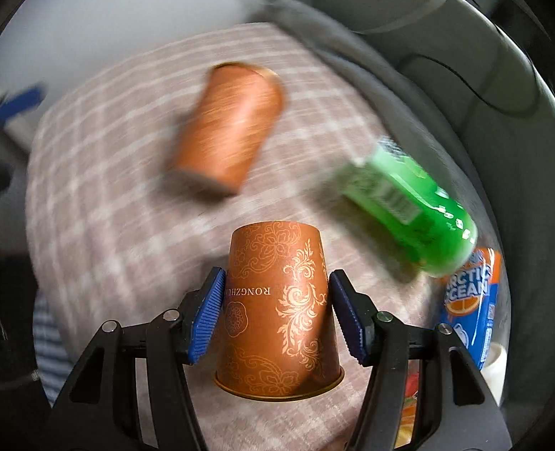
**Question:** I wonder if the surface at (457, 259) is further away from the camera than the surface at (142, 87). Reply YES or NO.
**Answer:** NO

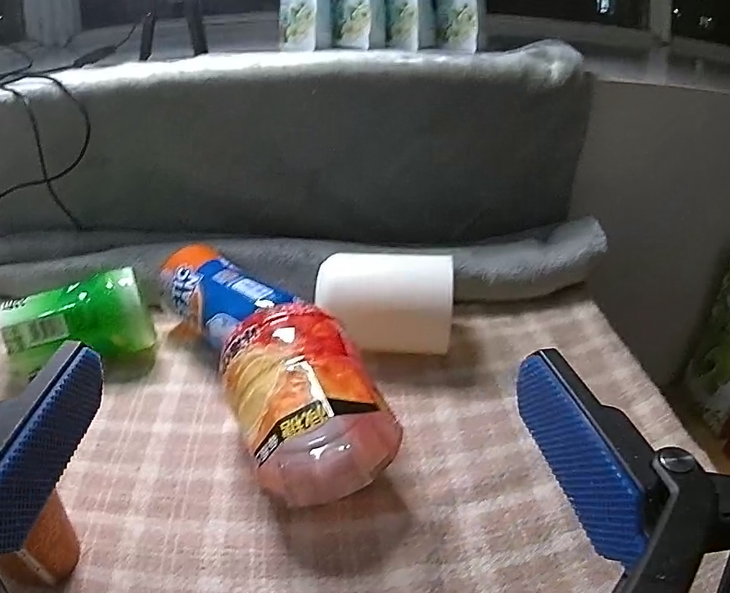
**Question:** I wonder if the surface at (353, 458) is further away from the camera than the surface at (579, 262). Reply YES or NO.
**Answer:** NO

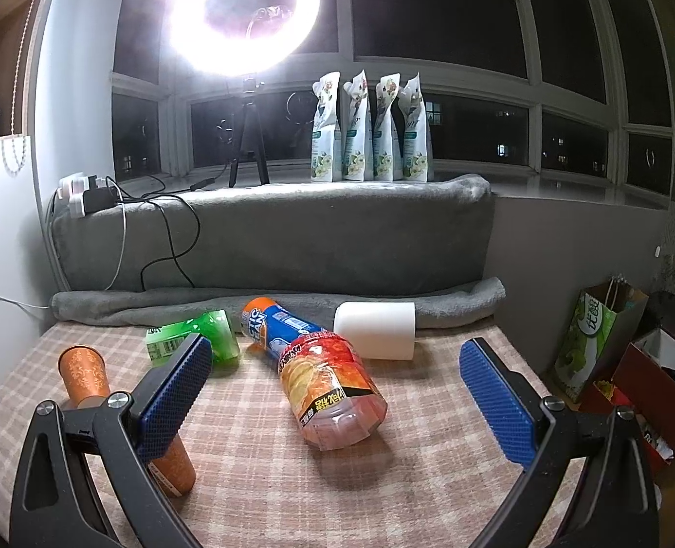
**Question:** I wonder if the surface at (158, 24) is further away from the camera than the surface at (263, 465). Reply YES or NO.
**Answer:** YES

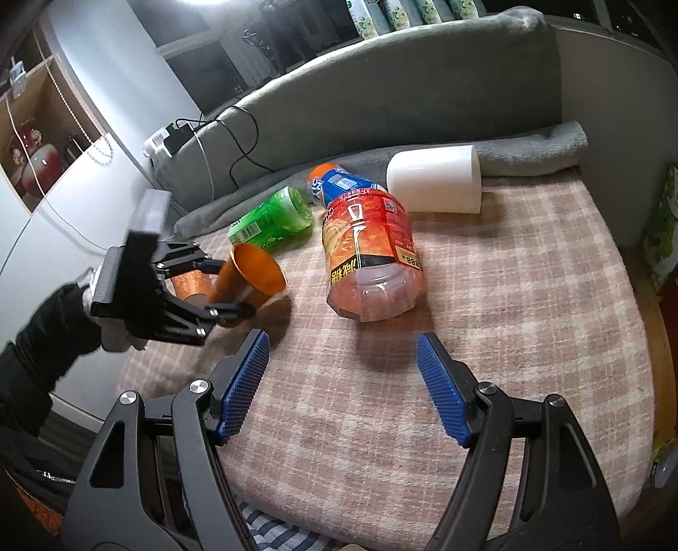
**Question:** I wonder if the surface at (233, 349) is further away from the camera than the surface at (365, 478). Reply YES or NO.
**Answer:** YES

